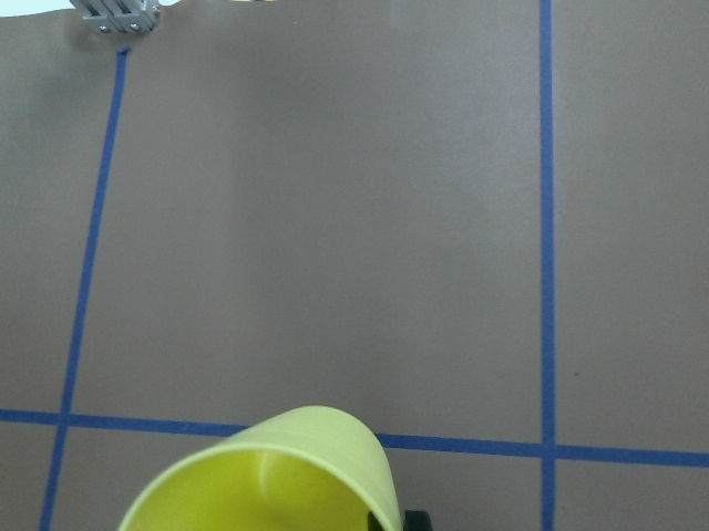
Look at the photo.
The depth of the point at (394, 433) is 40 centimetres.
Judging by eye, the point at (357, 389) is 41 centimetres from the camera.
From where the picture was taken, the point at (172, 256) is about 45 centimetres away.
The camera sees the point at (538, 315) at a depth of 40 centimetres.
Between the point at (571, 438) and the point at (600, 20), the lens is nearest to the point at (571, 438).
The point at (675, 478) is at a depth of 36 centimetres.
